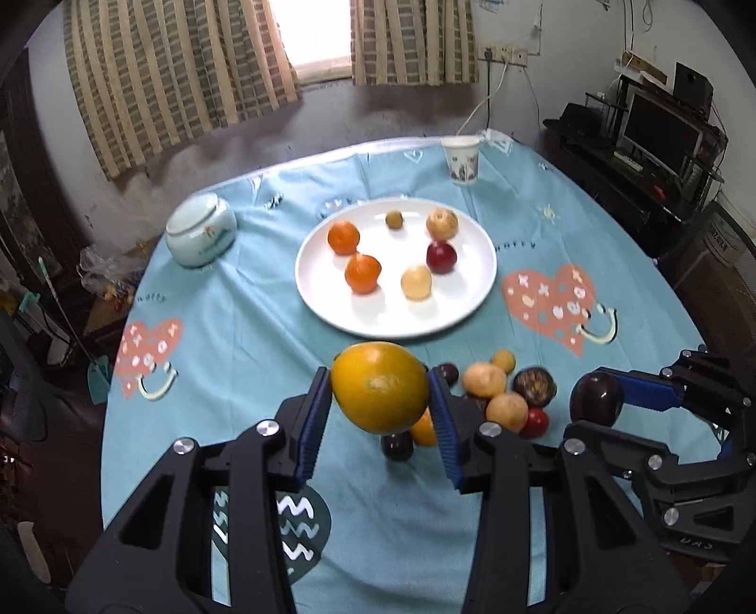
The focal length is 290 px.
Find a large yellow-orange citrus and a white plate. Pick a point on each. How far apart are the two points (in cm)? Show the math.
Large yellow-orange citrus: pixel (379, 388), depth ≈ 10.2 cm
White plate: pixel (468, 302), depth ≈ 31.6 cm
Gap across the image ≈ 10.5 cm
Depth gap = 31.6 - 10.2 = 21.4 cm
Straight-line distance = √(gap across the image² + depth gap²) = √(10.5² + 21.4²) = 23.8 cm
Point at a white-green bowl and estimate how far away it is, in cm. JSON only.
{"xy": [201, 232], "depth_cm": 39.0}
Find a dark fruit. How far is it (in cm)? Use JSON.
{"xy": [597, 398], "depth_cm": 9.5}
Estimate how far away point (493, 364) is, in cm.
25.3
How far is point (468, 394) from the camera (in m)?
0.26
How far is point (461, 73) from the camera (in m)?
0.76
